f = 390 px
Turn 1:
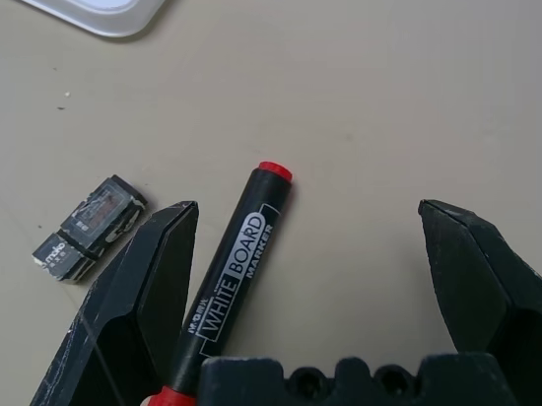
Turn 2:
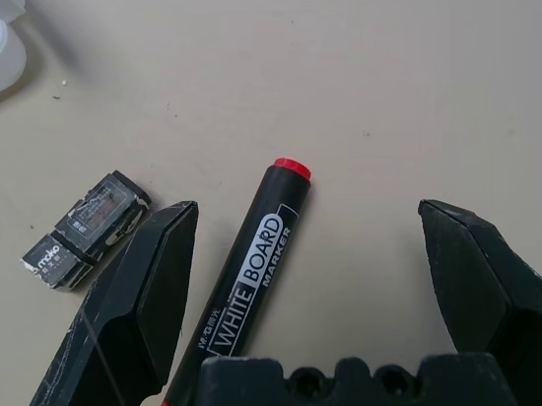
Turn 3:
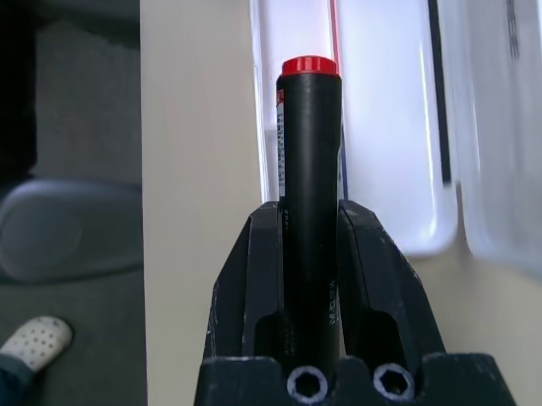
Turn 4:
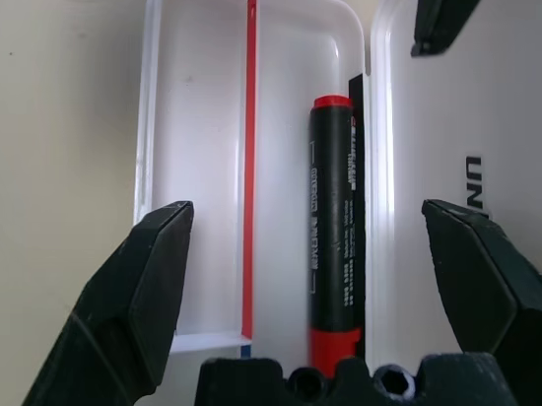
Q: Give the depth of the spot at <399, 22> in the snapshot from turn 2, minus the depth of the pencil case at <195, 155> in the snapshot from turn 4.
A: 36 mm
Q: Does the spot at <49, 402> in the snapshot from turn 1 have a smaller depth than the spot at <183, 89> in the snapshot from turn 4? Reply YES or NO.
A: YES
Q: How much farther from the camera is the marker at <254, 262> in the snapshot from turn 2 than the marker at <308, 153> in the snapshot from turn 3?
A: 25 mm
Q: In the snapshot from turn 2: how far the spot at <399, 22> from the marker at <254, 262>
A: 139 mm
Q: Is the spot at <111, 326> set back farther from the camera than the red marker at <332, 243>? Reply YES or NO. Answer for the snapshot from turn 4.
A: NO
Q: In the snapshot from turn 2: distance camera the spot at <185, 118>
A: 159 mm
